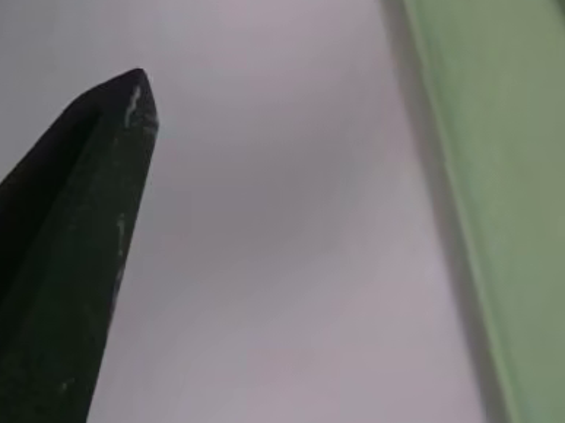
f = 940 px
Question: Relative to the camera, is the spot at [73, 168] nearer than the spot at [273, 183]?
Answer: Yes

Question: Okay, how far behind the spot at [13, 417] does the spot at [323, 60] sit? Use cm. Tell me briefly.
Answer: 19.2 centimetres more distance.

Question: Please compute the straight-line distance between the spot at [73, 168] and the spot at [273, 183]. Use cm. Tell me briefly.
Answer: The distance is about 17.7 centimetres.

Question: How far into the scene is the spot at [102, 397], counting from the camera? Use cm. Tell me briefly.
Answer: Its depth is about 29.1 centimetres.

Question: Does the spot at [260, 171] sit beyond the 40 centimetres mark from the camera?
Answer: No

Question: Taking depth into account, what's the distance between the spot at [260, 171] and the spot at [13, 417]? Use cm. Tell me briefly.
Answer: I get 19.8 centimetres.

Question: What is the direct line distance between the spot at [498, 3] and the spot at [323, 60]? Use cm. Tell me briefly.
Answer: About 5.4 centimetres, straight-line.

